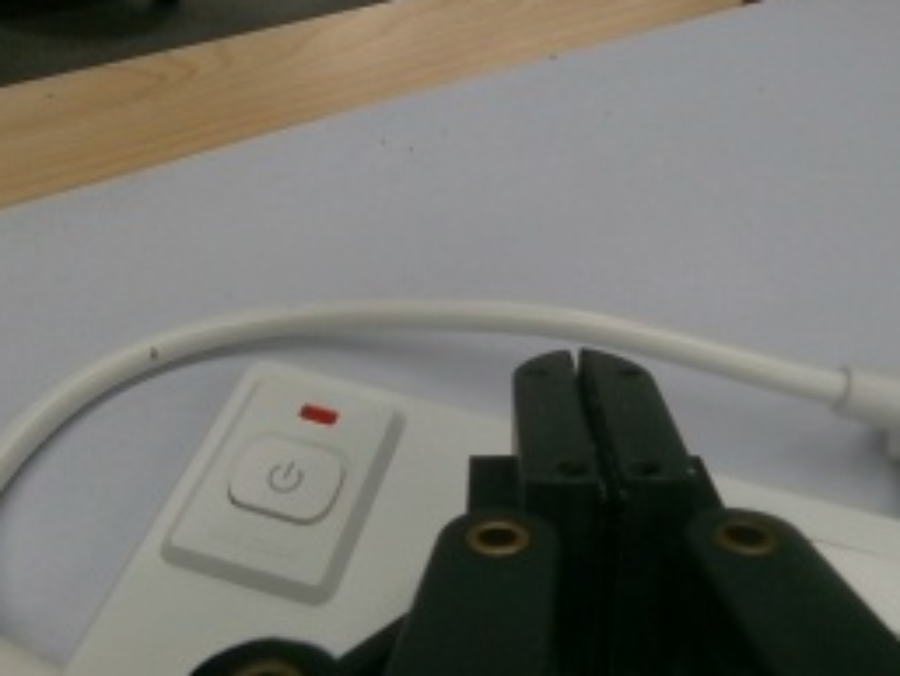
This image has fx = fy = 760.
I'd like to know the width of the power button seen at (288,471). Round it. Spell it out.
two centimetres

Can you tell how far the power button seen at (288,471) is from the camera? Round it. Spell it out.
thirteen centimetres

